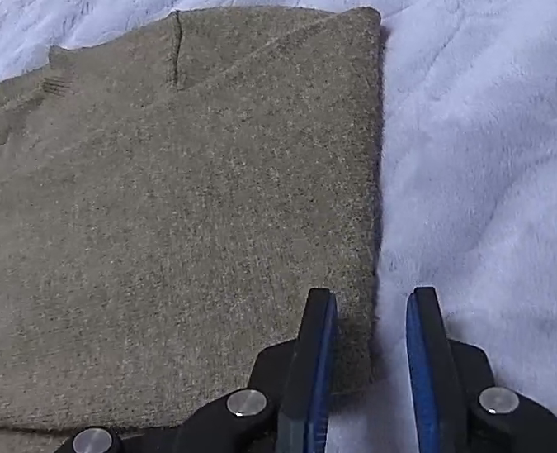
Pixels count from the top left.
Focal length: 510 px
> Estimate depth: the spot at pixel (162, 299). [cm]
From the viewpoint of this photo, the spot at pixel (162, 299) is 17.1 centimeters away.
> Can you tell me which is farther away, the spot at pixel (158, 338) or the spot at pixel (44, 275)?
Of the spot at pixel (158, 338) and the spot at pixel (44, 275), the one sitting further away is the spot at pixel (44, 275).
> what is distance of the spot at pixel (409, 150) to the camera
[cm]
From the viewpoint of this photo, the spot at pixel (409, 150) is 15.7 centimeters away.
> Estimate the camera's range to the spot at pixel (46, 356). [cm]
The distance from the camera to the spot at pixel (46, 356) comes out to 17.9 centimeters.
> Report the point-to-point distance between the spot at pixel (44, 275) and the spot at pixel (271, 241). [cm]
The distance from the spot at pixel (44, 275) to the spot at pixel (271, 241) is 11.1 centimeters.
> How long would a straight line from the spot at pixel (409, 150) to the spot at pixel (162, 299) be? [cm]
The distance from the spot at pixel (409, 150) to the spot at pixel (162, 299) is 9.7 centimeters.
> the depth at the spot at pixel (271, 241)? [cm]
The distance from the camera to the spot at pixel (271, 241) comes out to 16.2 centimeters.
